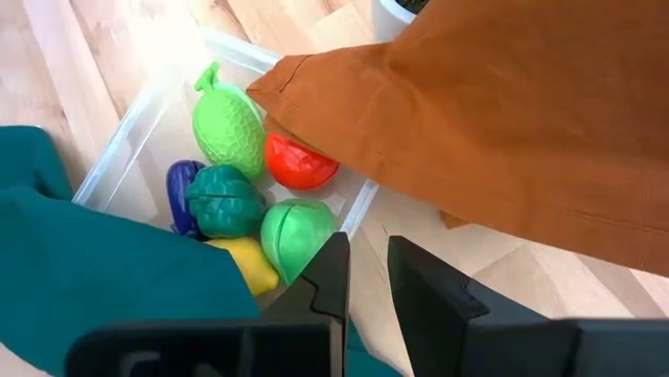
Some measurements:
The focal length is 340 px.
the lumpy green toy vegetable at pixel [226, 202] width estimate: 4.7 cm.
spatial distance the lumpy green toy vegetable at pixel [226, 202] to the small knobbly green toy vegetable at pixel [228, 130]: 5.4 cm.
